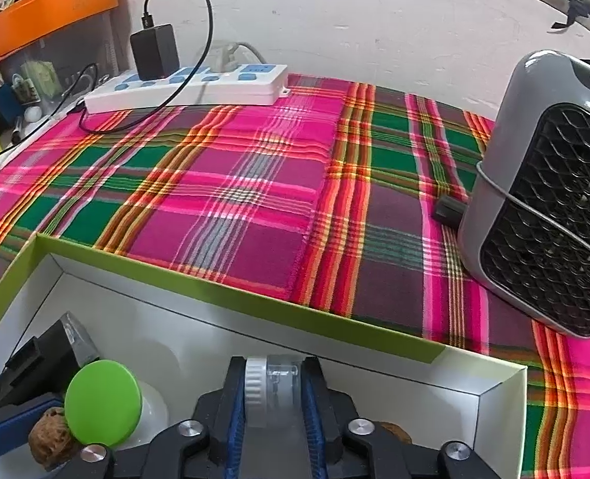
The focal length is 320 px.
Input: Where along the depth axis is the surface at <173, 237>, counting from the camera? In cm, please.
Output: Looks like 17.5 cm.
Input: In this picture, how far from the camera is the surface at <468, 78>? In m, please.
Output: About 0.338 m.
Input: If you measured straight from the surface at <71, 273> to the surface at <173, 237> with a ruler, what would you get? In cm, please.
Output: Estimated: 6.6 cm.
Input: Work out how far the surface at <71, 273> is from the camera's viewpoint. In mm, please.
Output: Roughly 151 mm.
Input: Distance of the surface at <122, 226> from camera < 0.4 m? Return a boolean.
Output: true
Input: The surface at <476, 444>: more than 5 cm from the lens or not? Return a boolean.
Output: true
